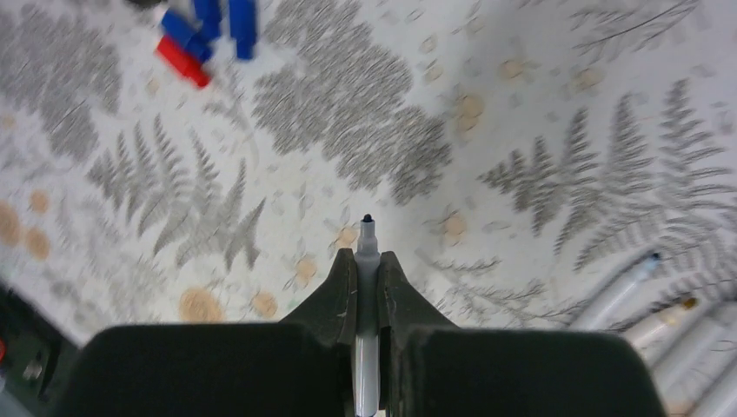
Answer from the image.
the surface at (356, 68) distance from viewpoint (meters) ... 0.198
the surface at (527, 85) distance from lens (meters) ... 0.174
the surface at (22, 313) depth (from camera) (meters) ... 0.341
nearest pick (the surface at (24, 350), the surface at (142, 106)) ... surface at (142, 106)
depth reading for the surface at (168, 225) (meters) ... 0.263
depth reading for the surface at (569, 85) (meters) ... 0.168
